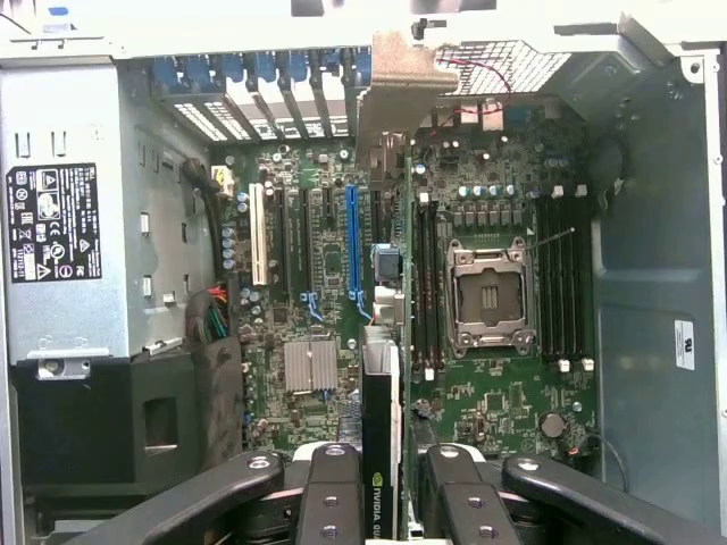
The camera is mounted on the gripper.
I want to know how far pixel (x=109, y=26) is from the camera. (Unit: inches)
9 inches

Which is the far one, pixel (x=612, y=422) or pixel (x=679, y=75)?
pixel (x=612, y=422)

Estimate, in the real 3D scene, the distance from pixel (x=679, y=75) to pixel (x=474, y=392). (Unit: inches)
11 inches

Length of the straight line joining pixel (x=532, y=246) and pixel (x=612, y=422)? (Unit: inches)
6 inches

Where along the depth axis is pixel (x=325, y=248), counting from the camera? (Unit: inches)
15 inches

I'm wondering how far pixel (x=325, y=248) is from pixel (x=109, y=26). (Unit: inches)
8 inches

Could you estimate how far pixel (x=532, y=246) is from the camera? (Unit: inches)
15 inches

